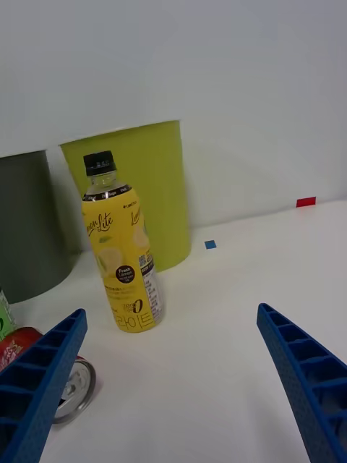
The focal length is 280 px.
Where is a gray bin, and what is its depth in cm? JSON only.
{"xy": [30, 231], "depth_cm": 45.4}
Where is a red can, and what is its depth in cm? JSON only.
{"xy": [20, 343], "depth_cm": 26.9}
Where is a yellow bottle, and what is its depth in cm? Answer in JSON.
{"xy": [123, 253], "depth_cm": 29.7}
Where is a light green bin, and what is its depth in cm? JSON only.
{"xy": [155, 189], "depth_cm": 42.5}
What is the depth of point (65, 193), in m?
0.594
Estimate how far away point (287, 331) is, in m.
0.126
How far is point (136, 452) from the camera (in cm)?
20.6
